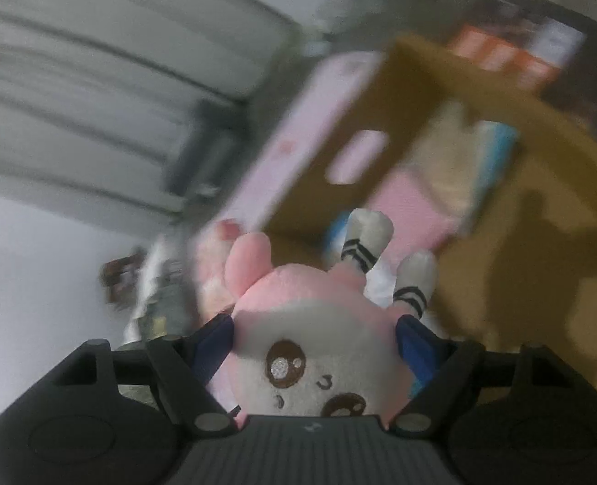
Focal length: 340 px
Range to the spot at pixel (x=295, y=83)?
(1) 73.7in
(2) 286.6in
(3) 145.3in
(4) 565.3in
1
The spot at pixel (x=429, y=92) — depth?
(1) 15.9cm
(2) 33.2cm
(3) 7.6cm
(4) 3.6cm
2
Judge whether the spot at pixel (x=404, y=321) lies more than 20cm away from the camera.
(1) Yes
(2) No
2
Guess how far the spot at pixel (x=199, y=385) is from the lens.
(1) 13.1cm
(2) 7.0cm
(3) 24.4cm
2
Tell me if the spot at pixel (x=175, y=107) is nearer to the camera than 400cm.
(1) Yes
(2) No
1
